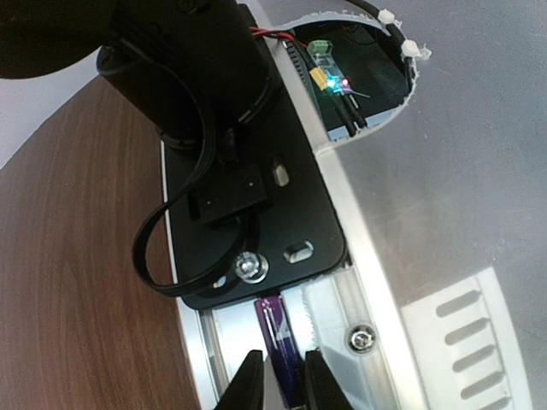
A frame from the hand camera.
- Which is closer to where the photo was taken from, pixel 195,203 or pixel 451,315?
- Pixel 451,315.
- How far does pixel 386,261 lie from the point of view of this shot? No need to be exact.
- About 98 millimetres.
- If I'm looking through this camera, how far away is pixel 407,26? No need to be exact.
- About 128 millimetres.
- how far away is pixel 67,304 from the camera in this shot
No need to be exact.
- About 143 millimetres.
- ok so pixel 397,145 and pixel 52,348, which one is further away from the camera in this shot
- Pixel 52,348.
- How far does pixel 451,315 sit from pixel 52,348? No need to be exact.
- About 227 millimetres.
